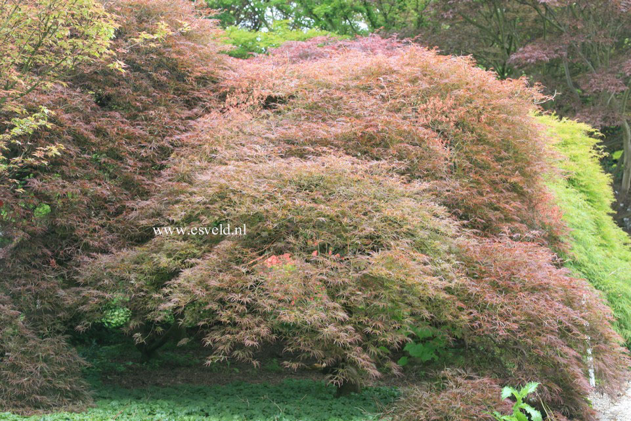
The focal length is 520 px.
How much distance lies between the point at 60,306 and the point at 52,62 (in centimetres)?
258

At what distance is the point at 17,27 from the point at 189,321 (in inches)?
122

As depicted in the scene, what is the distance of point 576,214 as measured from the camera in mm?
7883

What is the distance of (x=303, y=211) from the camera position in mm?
4535

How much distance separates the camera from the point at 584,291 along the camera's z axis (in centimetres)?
500

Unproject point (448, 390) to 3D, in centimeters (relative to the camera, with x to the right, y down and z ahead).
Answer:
(113, 153, 444)

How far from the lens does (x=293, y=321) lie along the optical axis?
158 inches

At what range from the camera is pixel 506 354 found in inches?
188

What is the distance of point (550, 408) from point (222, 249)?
3220 millimetres

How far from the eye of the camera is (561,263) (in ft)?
23.4

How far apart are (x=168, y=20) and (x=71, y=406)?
15.8ft

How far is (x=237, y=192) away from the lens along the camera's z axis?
15.8 ft

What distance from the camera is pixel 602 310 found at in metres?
4.92

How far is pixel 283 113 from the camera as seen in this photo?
6488mm

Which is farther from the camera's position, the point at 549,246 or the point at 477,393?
the point at 549,246

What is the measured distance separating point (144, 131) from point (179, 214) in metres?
1.67

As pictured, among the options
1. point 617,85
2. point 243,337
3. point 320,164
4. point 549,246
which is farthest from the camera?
point 617,85

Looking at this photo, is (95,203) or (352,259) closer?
(352,259)

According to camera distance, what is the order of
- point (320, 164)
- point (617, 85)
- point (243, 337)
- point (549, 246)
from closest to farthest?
1. point (243, 337)
2. point (320, 164)
3. point (549, 246)
4. point (617, 85)

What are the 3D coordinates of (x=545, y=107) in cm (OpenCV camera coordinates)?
(579, -260, 1318)

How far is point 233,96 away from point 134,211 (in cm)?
208

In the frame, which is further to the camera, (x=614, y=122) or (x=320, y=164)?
(x=614, y=122)

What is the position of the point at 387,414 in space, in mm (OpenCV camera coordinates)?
(631, 1785, 4574)
